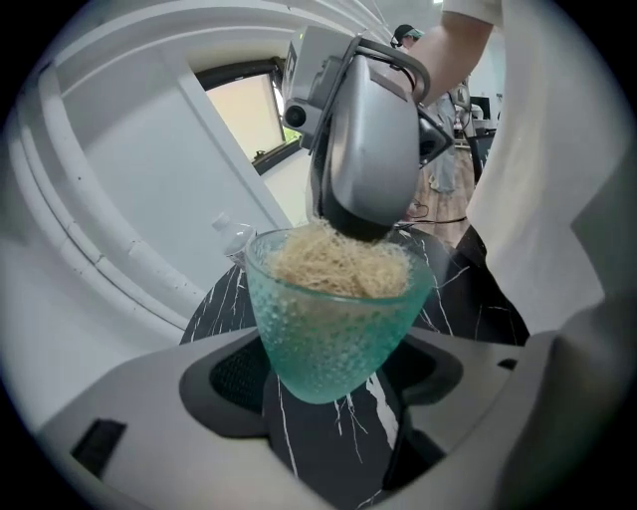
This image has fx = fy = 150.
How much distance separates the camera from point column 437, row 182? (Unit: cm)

Approximately 127.6 centimeters.

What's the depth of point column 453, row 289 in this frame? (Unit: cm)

The depth is 18.4 centimeters.

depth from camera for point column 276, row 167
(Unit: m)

1.120 meters.

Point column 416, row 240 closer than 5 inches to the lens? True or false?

False.

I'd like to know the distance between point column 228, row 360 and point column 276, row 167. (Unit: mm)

Straight line: 1356 millimeters.

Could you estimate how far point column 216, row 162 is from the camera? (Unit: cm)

59.0 centimeters from the camera.

